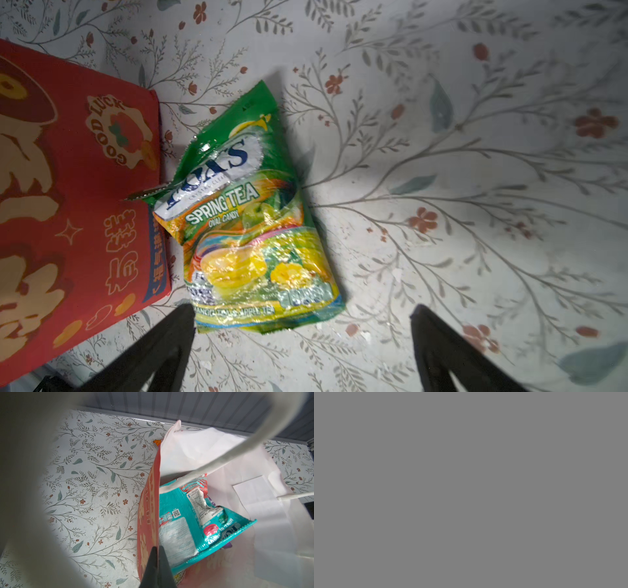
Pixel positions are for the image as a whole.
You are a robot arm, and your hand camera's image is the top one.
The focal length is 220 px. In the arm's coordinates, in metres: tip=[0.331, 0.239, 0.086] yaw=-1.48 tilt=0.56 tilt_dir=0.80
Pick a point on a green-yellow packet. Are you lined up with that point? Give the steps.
Green-yellow packet: pixel (252, 221)
Spot straight below the gripper: (344, 259)
Offset right in the picture ≈ -0.059 m
Offset up in the picture ≈ 0.028 m
Picture right, in the arm's axes = (cos(yaw), sin(yaw)) = (cos(-1.48), sin(-1.48)) = (0.091, -0.996)
Picture up, in the arm's axes = (-sin(yaw), cos(yaw)) = (0.996, 0.091)
Move = offset right · picture right + offset up · picture up = -0.059 · (0.091, -0.996) + 0.028 · (0.996, 0.091) = (0.023, 0.061) m
New position = tip + move = (0.331, 0.239) + (0.023, 0.061) = (0.354, 0.300) m
Distance to move = √(0.023² + 0.061²) = 0.065 m
Lined up (within 0.02 m)? 0.065 ≥ 0.02, so no
